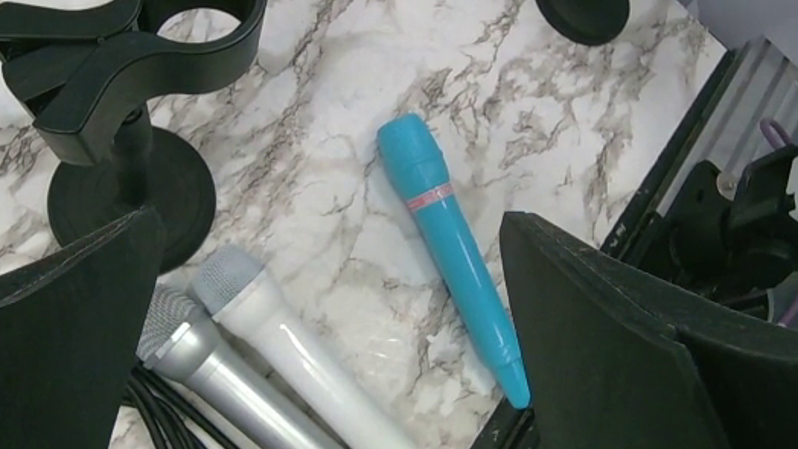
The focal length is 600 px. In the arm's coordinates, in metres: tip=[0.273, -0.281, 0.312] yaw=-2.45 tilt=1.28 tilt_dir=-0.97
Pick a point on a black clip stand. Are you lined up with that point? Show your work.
Black clip stand: pixel (87, 69)
Going straight down, the gripper lands at: (225, 331)
Error right in the image ≈ -0.072 m
Error up in the image ≈ 0.064 m
Image right, in the arm's axes = (cos(yaw), sin(yaw)) = (cos(-2.45), sin(-2.45)) = (-0.770, -0.638)
Image up, in the arm's axes = (-sin(yaw), cos(yaw)) = (0.638, -0.770)
Move = error right × image right + error up × image up = -0.072 × (-0.770, -0.638) + 0.064 × (0.638, -0.770) = (0.096, -0.003) m
Goal = tip + move = (0.273, -0.281) + (0.096, -0.003) = (0.369, -0.284) m
Distance to move = √(0.096² + (-0.003)²) = 0.096 m
Lined up (within 0.02 m)? 0.096 ≥ 0.02, so no
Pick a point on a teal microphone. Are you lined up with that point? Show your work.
Teal microphone: pixel (411, 154)
Going straight down, the gripper lands at: (225, 331)
Error right in the image ≈ 0.128 m
Error up in the image ≈ 0.133 m
Image right, in the arm's axes = (cos(yaw), sin(yaw)) = (cos(-2.45), sin(-2.45)) = (-0.770, -0.638)
Image up, in the arm's axes = (-sin(yaw), cos(yaw)) = (0.638, -0.770)
Move = error right × image right + error up × image up = 0.128 × (-0.770, -0.638) + 0.133 × (0.638, -0.770) = (-0.014, -0.184) m
Goal = tip + move = (0.273, -0.281) + (-0.014, -0.184) = (0.259, -0.465) m
Distance to move = √((-0.014)² + (-0.184)²) = 0.185 m
Lined up (within 0.02 m)? 0.185 ≥ 0.02, so no
